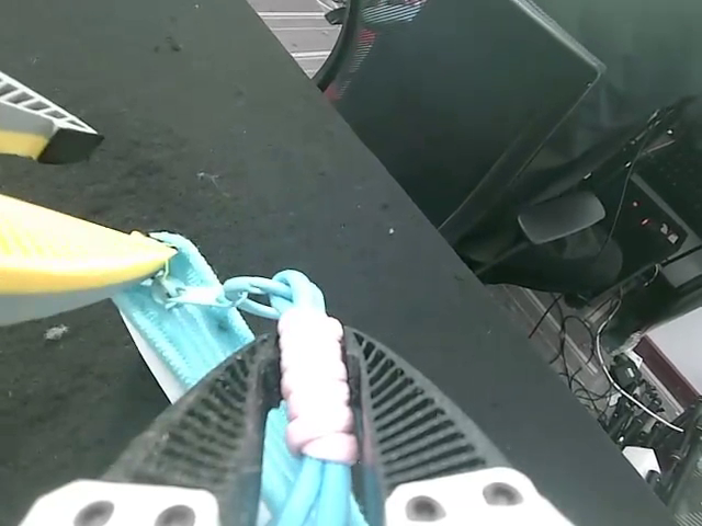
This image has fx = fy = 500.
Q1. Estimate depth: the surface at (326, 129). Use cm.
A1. 53.6

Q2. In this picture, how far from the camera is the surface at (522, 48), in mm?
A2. 587

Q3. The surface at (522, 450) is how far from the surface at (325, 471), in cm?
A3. 37.1

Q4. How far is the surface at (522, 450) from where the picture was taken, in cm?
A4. 42.5

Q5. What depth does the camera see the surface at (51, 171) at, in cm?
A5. 38.4

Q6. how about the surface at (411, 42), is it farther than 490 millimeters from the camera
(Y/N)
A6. Y

